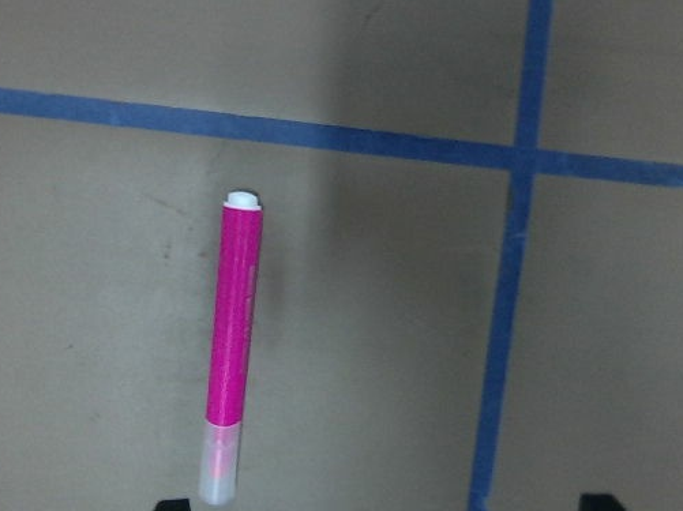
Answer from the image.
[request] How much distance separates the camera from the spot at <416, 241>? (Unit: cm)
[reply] ~27.3 centimeters
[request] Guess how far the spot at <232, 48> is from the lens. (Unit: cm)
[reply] ~25.7 centimeters
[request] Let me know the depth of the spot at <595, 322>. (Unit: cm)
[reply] ~28.5 centimeters
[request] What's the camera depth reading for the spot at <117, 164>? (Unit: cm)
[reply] ~25.9 centimeters
